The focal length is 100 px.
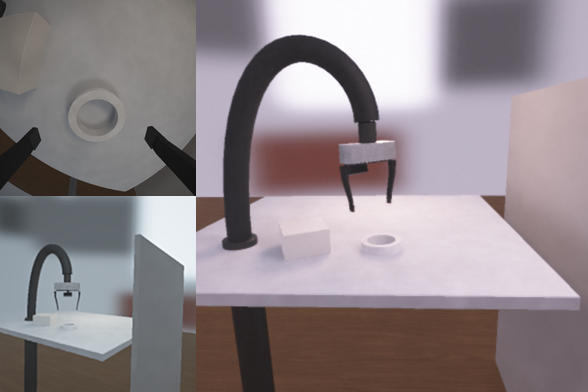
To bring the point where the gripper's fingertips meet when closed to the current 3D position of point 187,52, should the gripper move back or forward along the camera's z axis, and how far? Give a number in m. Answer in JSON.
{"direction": "forward", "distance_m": 0.088}

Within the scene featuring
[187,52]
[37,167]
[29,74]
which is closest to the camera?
[29,74]

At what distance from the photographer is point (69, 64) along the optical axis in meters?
0.174

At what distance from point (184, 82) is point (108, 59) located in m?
0.215

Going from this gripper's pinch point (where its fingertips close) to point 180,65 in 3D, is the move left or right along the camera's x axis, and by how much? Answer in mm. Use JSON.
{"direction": "right", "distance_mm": 210}

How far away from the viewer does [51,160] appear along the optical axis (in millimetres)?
236

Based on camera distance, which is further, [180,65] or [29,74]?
[180,65]

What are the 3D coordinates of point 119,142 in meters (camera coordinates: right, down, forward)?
(0.054, 0.109, 0.230)

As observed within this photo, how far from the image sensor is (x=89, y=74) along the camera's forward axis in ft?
0.597

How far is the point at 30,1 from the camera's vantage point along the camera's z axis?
0.394 feet

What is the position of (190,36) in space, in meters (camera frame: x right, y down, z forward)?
(0.265, -0.172, 0.167)

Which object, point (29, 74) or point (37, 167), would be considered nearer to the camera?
point (29, 74)

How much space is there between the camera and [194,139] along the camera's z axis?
329mm

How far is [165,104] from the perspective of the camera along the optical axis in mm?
212

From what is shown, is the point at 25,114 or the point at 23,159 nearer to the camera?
the point at 23,159

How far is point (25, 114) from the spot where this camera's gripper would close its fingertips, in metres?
0.190

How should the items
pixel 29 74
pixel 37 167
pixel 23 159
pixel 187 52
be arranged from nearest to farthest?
pixel 23 159, pixel 29 74, pixel 187 52, pixel 37 167

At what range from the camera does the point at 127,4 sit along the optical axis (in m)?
0.144

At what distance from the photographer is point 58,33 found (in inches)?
6.11

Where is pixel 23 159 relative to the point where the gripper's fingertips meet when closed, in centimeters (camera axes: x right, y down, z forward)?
(-5.6, 1.4, -3.4)

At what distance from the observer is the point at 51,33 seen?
15.4cm

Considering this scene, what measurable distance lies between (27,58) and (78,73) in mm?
92

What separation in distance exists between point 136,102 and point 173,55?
0.149 meters

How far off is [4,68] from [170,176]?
2.255 feet

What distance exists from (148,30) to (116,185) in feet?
1.691

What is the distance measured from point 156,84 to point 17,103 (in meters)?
0.316

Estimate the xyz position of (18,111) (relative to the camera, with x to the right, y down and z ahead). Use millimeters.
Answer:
(-187, 32, 190)
